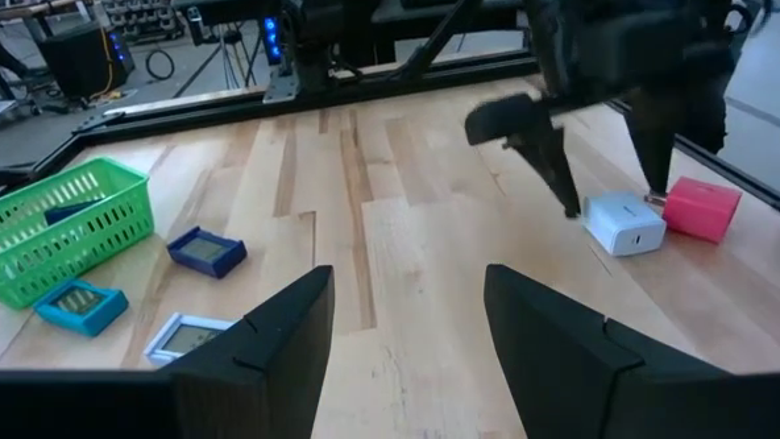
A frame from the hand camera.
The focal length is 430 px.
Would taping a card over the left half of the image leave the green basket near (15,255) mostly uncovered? no
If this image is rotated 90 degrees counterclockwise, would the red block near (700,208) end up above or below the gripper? above
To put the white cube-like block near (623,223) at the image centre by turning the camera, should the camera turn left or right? right
